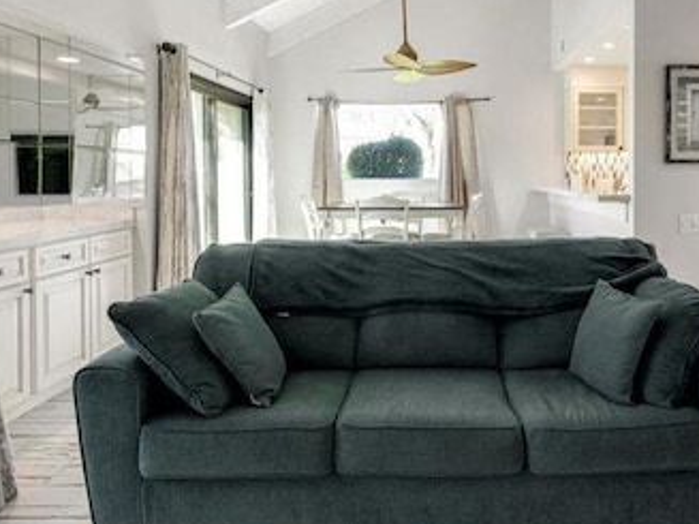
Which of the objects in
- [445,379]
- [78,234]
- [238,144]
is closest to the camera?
[445,379]

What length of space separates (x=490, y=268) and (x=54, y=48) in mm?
2571

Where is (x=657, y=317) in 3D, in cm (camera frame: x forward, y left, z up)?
(244, -99, -18)

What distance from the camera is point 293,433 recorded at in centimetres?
245

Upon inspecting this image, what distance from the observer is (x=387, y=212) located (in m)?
7.31

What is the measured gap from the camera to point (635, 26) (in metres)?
4.64

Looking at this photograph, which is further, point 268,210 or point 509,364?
point 268,210

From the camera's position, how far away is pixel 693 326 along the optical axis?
238 centimetres

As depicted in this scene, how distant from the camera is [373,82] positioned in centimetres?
880

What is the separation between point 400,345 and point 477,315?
0.32 m

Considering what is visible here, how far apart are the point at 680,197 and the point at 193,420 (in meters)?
3.50

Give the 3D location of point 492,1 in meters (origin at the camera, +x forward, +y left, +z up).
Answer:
(8.50, -1.61, 2.94)

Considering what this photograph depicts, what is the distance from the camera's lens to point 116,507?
2.56 meters

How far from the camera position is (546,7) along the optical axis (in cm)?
844

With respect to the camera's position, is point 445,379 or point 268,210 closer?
point 445,379

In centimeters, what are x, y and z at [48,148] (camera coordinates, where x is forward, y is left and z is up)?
(417, 151, 59)

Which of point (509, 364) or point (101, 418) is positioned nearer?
point (101, 418)

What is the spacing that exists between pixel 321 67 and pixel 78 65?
478 cm

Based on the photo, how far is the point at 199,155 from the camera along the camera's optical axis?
265 inches

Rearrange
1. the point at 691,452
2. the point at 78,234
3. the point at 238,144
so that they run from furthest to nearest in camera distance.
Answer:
the point at 238,144 → the point at 78,234 → the point at 691,452

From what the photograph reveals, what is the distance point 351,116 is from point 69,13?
5.06 metres

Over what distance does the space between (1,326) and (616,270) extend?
2709mm

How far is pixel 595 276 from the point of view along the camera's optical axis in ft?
10.0
